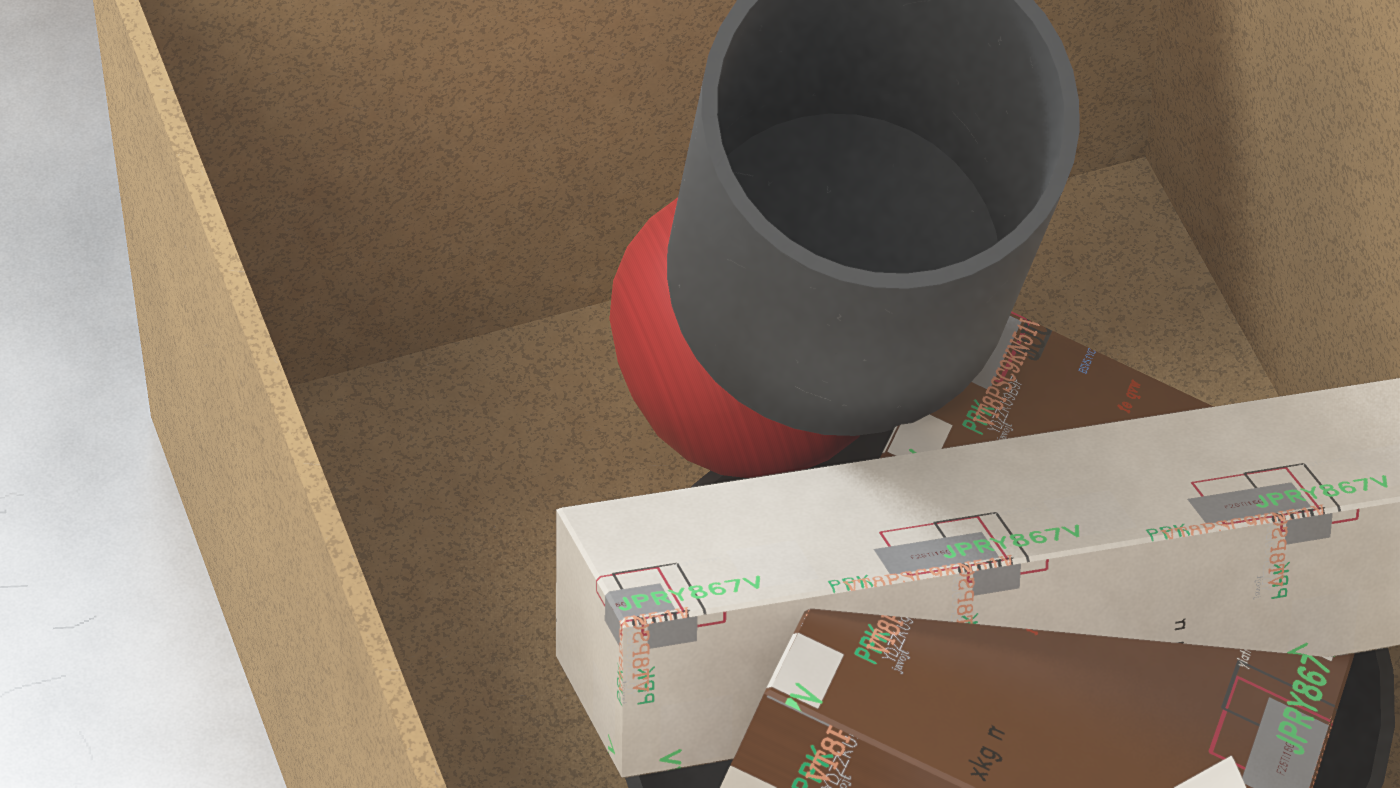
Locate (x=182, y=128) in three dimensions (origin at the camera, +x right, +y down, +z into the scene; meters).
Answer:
(-0.106, -0.054, 1.017)

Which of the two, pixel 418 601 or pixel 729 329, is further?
pixel 418 601

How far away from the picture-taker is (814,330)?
0.972 meters

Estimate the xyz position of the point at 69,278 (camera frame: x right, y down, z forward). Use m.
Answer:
(-0.154, -0.028, 1.216)

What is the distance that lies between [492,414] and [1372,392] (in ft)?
0.784

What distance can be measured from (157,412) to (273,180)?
0.236 feet

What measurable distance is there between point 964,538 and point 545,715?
17.1 cm

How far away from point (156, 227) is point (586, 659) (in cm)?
15.7

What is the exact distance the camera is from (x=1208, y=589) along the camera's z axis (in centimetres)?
99.9

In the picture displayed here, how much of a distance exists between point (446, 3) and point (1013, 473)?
188 millimetres

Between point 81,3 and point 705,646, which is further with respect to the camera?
point 81,3

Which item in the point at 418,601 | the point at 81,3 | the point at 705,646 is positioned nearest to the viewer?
the point at 705,646

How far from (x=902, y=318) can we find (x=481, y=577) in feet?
0.726

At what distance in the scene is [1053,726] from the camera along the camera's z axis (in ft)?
3.172

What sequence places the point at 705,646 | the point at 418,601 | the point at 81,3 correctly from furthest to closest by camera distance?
the point at 81,3
the point at 418,601
the point at 705,646

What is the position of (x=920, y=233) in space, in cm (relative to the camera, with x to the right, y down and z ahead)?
(4.6, -3.4, 104.2)

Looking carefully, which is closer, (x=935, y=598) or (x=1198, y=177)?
(x=935, y=598)

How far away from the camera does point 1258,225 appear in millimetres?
1169

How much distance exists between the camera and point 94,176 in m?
1.238

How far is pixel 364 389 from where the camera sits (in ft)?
3.902

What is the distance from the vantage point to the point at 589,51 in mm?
1138

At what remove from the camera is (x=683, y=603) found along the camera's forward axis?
3.165ft

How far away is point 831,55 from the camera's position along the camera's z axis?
1.016 meters
